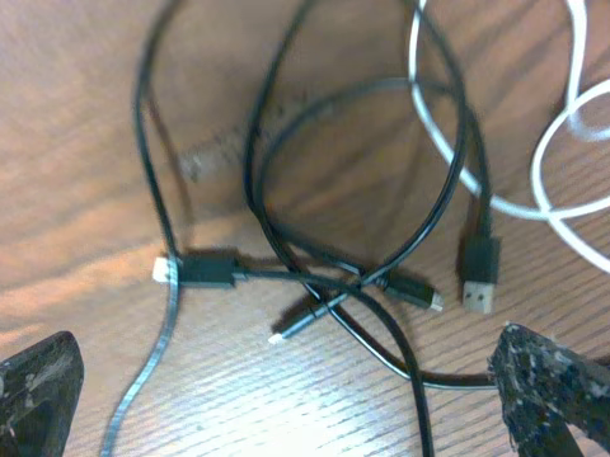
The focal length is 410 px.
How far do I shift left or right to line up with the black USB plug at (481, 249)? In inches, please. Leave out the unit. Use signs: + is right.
3.5
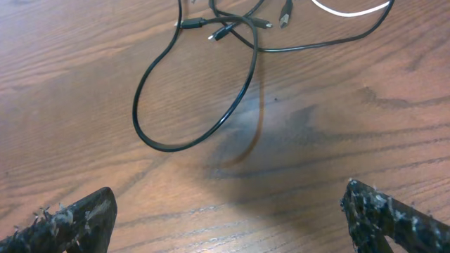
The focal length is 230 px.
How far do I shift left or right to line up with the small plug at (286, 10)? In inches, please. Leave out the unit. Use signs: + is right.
3.0
